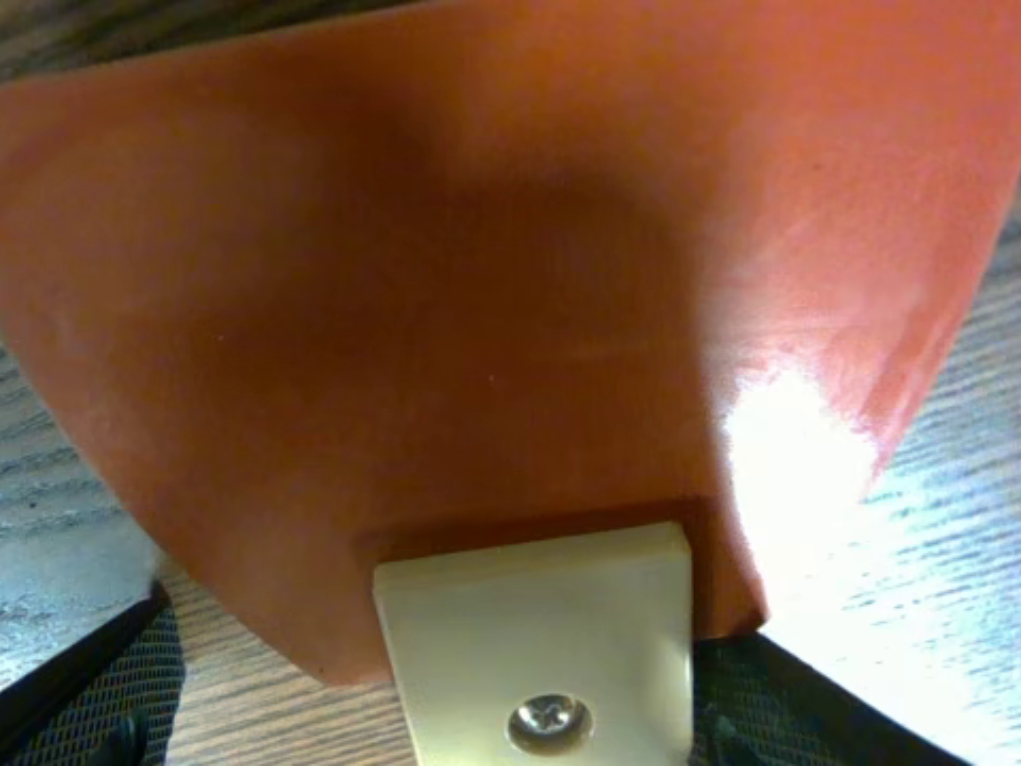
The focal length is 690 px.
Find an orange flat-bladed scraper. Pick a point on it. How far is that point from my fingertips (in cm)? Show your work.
Where the fingertips would meet: pixel (419, 634), depth ≈ 9.5 cm
Orange flat-bladed scraper: pixel (471, 277), depth ≈ 7.2 cm
Forward = object depth − fingertip depth = 7.2 − 9.5 = -2.3 cm
Right of the fingertips ≈ 0.5 cm
Down from the fingertips ≈ -4.6 cm
Distance = √(forward² + right² + down²) = √((-2.3)² + 0.5² + (-4.6)²) = 5.2 cm
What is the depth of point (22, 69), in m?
0.07
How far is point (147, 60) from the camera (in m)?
0.07
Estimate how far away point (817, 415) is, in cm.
7.9
